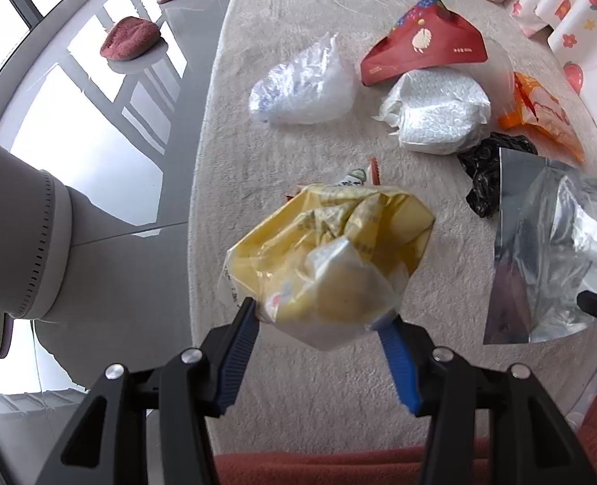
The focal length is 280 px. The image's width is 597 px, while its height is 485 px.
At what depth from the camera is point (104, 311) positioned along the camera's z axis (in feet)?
0.89

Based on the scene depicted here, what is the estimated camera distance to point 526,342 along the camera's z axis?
12.8 centimetres

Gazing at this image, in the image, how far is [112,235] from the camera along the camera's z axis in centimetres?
29.5

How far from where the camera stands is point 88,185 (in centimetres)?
32.6

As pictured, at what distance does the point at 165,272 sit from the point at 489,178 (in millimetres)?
338

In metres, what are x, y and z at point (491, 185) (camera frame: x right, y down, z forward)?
(0.173, -0.051, 0.200)

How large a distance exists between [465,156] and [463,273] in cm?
11.8

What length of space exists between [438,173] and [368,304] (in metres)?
0.23

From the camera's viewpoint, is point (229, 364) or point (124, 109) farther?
point (124, 109)

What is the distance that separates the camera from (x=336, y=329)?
8.4 centimetres

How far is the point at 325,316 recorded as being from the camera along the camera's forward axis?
0.08m

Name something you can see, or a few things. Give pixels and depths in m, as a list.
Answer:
- rug [298,25]: 0.346 m

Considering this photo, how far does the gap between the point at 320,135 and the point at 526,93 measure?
12.07 inches

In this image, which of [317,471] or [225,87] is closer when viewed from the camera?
[317,471]

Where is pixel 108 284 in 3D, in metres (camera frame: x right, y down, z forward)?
(-0.236, 0.053, 0.278)

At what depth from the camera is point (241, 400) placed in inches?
8.73

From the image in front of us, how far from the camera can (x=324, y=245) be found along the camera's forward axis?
0.08 meters

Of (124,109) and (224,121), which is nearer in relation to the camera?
(224,121)
